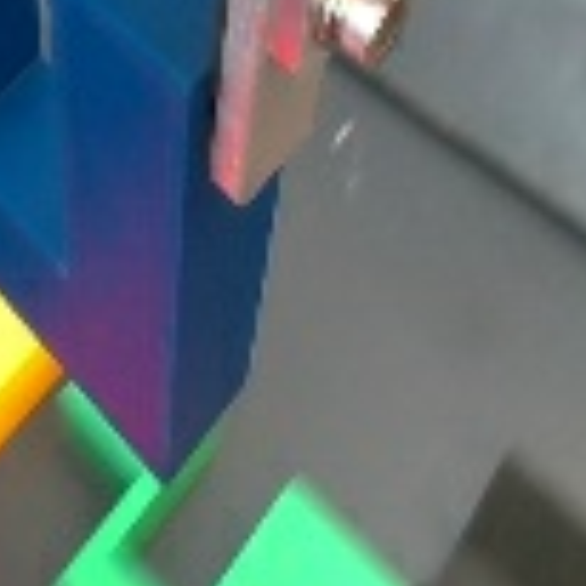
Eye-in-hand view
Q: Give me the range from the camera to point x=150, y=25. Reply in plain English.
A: The depth of point x=150, y=25 is 133 mm.
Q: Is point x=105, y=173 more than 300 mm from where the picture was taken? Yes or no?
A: no
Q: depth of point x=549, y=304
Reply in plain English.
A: The distance from the camera to point x=549, y=304 is 520 mm.
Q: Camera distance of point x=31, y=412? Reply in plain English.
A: The estimated depth of point x=31, y=412 from the camera is 439 mm.
